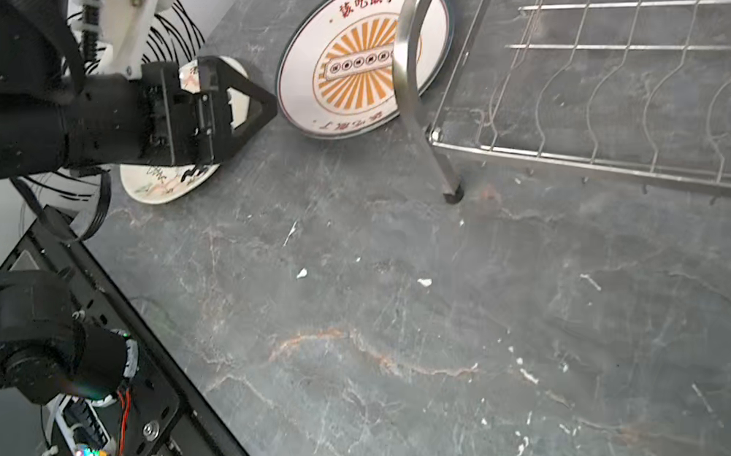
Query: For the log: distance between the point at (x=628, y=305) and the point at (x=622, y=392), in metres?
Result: approx 0.052 metres
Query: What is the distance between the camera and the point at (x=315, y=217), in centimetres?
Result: Around 46.4 centimetres.
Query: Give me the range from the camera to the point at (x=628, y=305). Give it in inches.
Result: Depth: 13.1 inches.
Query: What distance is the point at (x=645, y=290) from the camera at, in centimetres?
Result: Somewhere near 33.2 centimetres.
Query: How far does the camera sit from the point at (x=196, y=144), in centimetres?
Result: Somewhere near 32.3 centimetres.
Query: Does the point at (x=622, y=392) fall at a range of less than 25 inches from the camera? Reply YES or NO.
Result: YES
